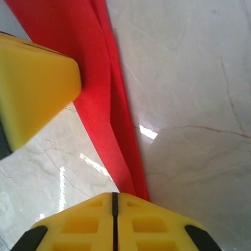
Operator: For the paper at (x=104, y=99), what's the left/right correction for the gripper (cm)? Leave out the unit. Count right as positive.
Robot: -0.5
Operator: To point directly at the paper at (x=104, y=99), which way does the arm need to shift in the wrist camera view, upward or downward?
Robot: up
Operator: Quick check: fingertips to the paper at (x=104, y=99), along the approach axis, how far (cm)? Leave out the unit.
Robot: 1.3
